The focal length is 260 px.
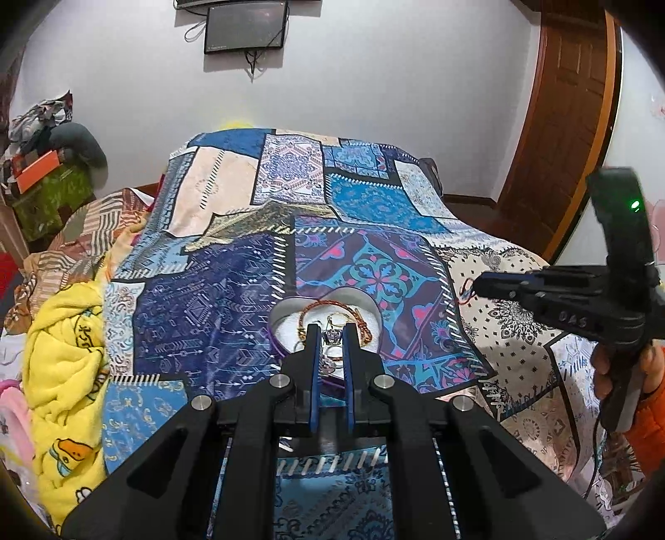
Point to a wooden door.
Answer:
(557, 125)

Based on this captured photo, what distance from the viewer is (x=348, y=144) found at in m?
0.729

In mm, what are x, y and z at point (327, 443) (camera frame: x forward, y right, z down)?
(153, -5, 128)

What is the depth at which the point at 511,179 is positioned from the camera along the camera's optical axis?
1.652 metres

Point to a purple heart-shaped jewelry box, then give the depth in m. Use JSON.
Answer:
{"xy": [287, 310], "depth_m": 0.215}

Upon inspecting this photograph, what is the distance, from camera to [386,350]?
0.229 meters

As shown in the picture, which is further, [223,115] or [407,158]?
[223,115]

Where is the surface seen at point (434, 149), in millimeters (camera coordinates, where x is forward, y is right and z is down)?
(1528, 697, -812)

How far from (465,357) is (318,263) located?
196 millimetres

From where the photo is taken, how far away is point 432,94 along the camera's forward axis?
1.235 meters

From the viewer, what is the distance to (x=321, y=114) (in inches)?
48.25

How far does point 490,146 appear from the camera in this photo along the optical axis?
5.167ft

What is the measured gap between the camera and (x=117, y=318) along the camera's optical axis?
0.772 feet

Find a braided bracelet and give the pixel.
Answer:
(333,306)

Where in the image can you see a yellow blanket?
(62, 366)

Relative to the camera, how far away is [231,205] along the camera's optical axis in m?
0.487

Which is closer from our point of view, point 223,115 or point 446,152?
point 223,115

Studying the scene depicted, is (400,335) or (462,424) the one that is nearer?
(462,424)

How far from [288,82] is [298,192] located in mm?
945

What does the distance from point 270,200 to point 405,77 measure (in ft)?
4.248

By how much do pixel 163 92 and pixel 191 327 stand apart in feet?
4.540
